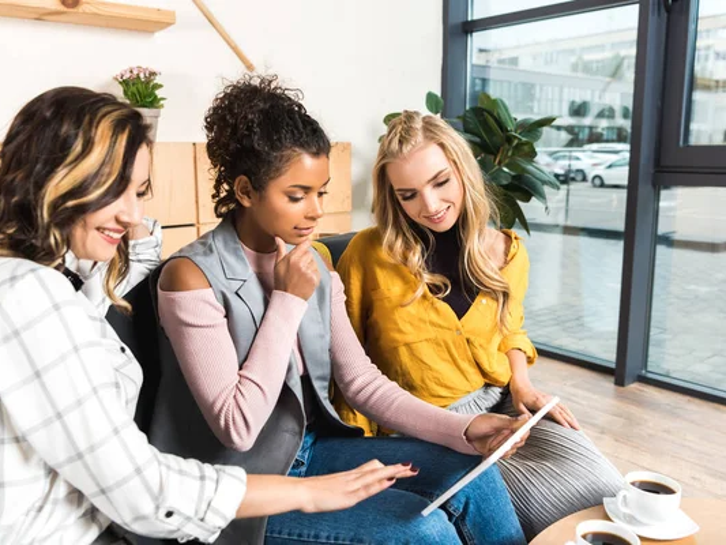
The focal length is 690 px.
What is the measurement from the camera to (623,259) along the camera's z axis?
3.09 metres

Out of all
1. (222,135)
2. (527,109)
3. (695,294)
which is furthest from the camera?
(527,109)

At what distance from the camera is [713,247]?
2.98m

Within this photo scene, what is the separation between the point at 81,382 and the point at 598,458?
1.06 meters

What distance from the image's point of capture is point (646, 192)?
3008 millimetres

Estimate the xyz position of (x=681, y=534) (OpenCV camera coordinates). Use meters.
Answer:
(0.46, 0.38, 1.02)

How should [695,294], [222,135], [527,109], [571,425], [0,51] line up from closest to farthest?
[222,135] → [571,425] → [0,51] → [695,294] → [527,109]

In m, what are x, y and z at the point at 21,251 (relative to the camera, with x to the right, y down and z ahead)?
(-0.42, -0.03, 0.85)

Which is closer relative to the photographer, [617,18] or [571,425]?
[571,425]

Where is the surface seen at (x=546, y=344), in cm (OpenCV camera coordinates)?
(97, 38, 366)

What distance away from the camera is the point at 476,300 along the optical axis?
167 cm

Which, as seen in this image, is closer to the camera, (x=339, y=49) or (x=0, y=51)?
(x=0, y=51)

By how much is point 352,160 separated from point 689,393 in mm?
1906

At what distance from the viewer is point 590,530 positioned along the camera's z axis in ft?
3.21

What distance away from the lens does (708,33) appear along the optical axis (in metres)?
2.81

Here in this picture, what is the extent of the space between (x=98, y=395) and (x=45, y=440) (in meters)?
0.07

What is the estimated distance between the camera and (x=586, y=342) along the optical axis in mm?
3494

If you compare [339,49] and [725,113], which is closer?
[725,113]

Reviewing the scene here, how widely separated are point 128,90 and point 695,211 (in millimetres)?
2363

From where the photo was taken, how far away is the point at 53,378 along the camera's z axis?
2.45 ft

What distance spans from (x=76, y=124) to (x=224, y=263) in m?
0.41

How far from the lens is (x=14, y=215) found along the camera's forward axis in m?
0.83

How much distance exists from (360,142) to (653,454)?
199 centimetres
